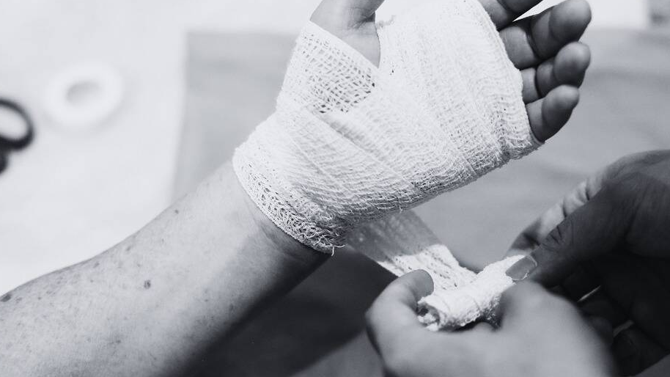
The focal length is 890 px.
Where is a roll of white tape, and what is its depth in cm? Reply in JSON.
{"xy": [83, 94], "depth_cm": 46.8}
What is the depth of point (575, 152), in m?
0.43
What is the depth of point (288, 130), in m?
0.34
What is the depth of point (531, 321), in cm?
29.7
